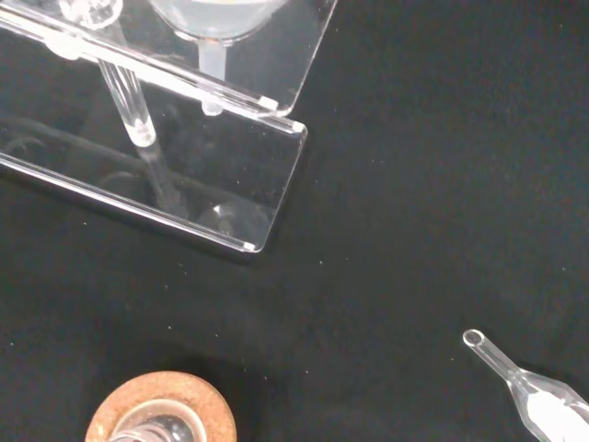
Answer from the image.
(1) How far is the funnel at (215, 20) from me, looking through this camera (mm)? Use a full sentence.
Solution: The camera's distance to the funnel at (215, 20) comes out to 181 millimeters.
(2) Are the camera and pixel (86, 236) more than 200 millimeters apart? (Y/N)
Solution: Y
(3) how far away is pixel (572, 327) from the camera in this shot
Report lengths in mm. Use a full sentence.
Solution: The range from the camera to pixel (572, 327) is 359 millimeters.
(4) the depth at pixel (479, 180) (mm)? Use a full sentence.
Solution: From the viewpoint of this photo, pixel (479, 180) is 383 millimeters away.
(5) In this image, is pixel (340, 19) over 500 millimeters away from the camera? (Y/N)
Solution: N
